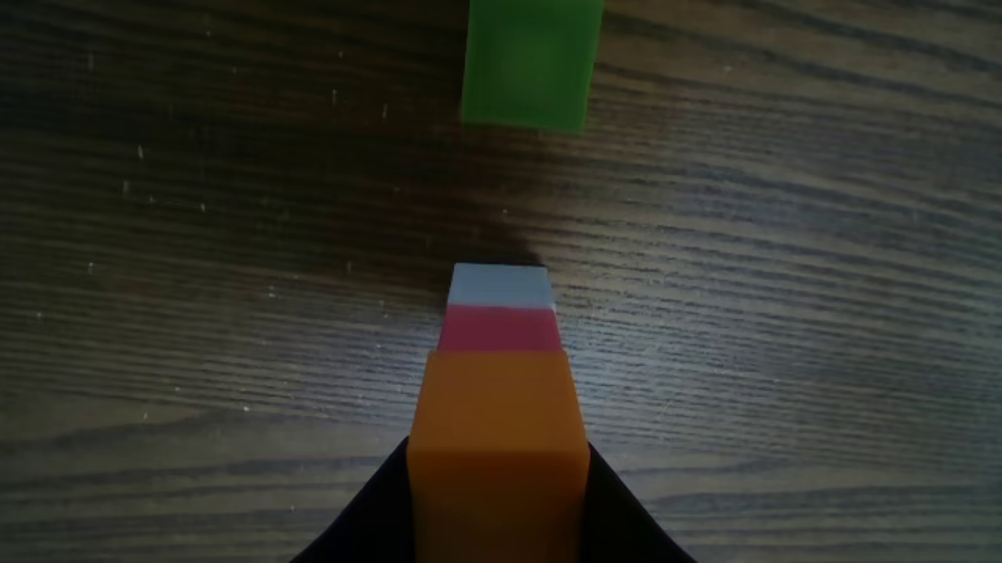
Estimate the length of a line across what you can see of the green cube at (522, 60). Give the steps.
Physical span: about 2.6 cm
Edges: (465, 56), (593, 67)
Apparent span = sqrt((593 - 465)^2 + (67 - 56)^2) = 128 px
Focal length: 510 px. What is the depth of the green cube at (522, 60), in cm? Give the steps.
Distance from the camera = focal length * physical span / apparent span = 510 * 2.6 / 128 = 10.4 cm
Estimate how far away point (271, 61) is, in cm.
12.4
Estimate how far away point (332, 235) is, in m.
0.140
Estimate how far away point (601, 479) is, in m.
0.078
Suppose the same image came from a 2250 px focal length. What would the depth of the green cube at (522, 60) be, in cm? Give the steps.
Distance from the camera = focal length * physical span / apparent span = 2250 * 2.6 / 128 = 45.7 cm
